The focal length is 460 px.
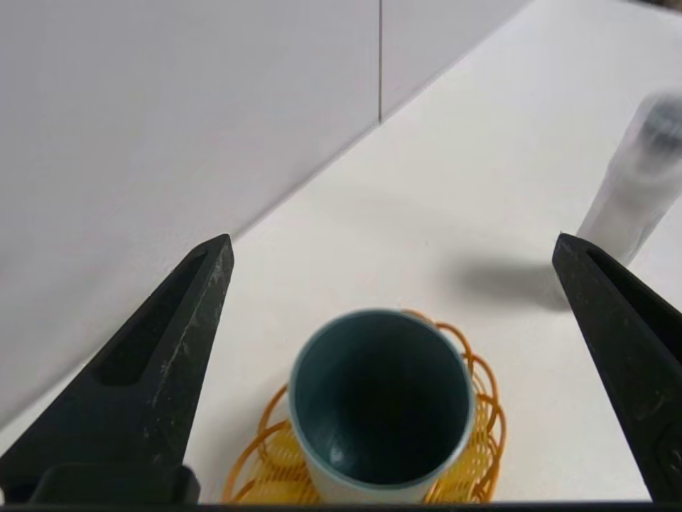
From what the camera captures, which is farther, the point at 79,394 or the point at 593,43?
the point at 593,43

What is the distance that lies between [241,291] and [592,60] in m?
0.478

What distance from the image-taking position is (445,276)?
35.1 cm

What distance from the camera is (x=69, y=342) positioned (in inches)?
12.38

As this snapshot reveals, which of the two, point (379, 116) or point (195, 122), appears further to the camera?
point (379, 116)

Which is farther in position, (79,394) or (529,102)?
(529,102)

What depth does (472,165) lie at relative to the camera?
1.399ft

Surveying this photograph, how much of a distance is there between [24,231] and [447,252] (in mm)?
281

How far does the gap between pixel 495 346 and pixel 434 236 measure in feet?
0.346

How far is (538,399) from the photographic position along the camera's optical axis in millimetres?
288

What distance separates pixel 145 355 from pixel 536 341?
0.289 metres

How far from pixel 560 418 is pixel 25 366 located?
341mm

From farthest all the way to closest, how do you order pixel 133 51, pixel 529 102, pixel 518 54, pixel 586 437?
pixel 518 54 → pixel 529 102 → pixel 586 437 → pixel 133 51

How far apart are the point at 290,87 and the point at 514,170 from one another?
0.709 feet

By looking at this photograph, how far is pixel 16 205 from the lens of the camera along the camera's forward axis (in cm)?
24.0

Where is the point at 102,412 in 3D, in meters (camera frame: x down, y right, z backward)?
(0.024, -0.036, -0.071)

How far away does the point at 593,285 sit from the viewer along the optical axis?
10.4 centimetres

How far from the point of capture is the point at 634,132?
0.232 metres

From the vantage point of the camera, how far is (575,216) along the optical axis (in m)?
0.379

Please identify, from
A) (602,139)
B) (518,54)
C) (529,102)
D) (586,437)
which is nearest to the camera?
(586,437)

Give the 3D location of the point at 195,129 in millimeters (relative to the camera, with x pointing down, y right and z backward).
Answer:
(-83, -94, -301)

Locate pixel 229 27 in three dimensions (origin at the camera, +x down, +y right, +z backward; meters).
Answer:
(-0.139, -0.067, -0.280)

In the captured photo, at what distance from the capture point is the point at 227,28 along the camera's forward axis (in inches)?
11.01
